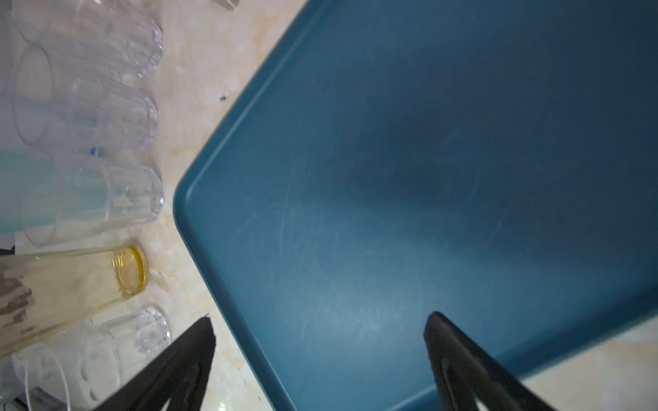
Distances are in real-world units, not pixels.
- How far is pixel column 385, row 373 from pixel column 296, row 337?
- Approximately 74 millimetres.
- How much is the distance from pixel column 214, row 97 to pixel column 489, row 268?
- Approximately 268 millimetres.
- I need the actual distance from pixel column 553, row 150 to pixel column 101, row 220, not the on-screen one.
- Approximately 354 millimetres.
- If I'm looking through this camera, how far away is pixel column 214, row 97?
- Approximately 235 millimetres.
